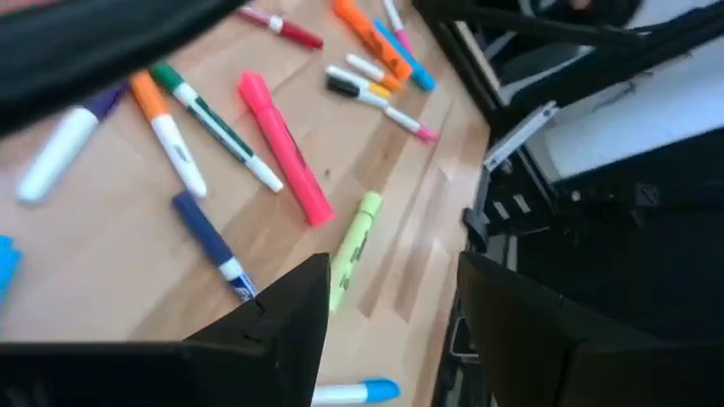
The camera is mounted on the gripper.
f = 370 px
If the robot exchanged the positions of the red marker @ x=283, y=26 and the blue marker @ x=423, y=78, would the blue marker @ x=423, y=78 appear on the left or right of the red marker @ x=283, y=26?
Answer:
left
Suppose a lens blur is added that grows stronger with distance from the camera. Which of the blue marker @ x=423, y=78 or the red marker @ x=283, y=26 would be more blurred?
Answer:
the blue marker
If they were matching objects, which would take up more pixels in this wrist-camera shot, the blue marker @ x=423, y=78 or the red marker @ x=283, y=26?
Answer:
the red marker
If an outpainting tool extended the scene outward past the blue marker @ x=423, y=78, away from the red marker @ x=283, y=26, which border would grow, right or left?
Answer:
right
